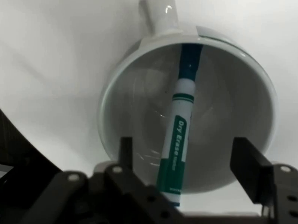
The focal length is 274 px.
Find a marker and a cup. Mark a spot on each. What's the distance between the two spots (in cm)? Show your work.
Marker: pixel (177, 140), depth ≈ 20.5 cm
Cup: pixel (271, 98), depth ≈ 16.7 cm
Gap in the image plane ≈ 5.7 cm
Depth gap = 20.5 − 16.7 = 3.8 cm
Straight-line distance = √(gap in the image plane² + depth gap²) = √(5.7² + 3.8²) = 6.9 cm
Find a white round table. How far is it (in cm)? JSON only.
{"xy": [40, 88], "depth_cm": 29.1}
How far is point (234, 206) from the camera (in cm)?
33.9
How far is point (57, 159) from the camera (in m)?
0.334
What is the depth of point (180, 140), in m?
0.205
